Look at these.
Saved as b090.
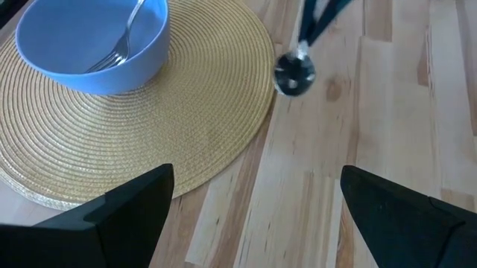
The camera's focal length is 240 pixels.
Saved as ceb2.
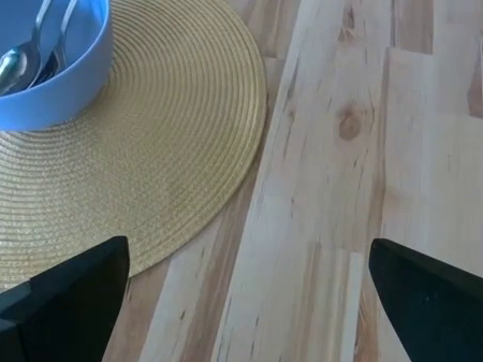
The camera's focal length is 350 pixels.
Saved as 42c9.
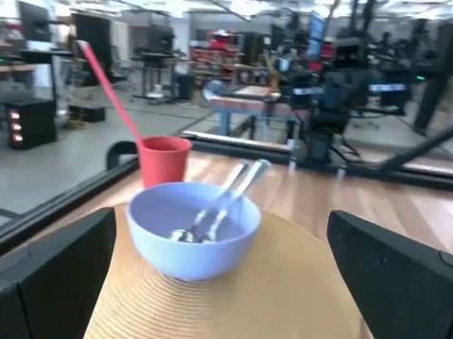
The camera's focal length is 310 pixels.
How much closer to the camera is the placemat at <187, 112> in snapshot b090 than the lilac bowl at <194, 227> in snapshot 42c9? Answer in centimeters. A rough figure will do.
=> 11
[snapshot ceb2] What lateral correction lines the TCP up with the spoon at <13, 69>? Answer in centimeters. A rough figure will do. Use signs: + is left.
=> +18
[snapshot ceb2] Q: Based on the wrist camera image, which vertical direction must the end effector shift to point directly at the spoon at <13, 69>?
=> up
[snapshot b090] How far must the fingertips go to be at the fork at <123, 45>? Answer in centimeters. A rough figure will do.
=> 29
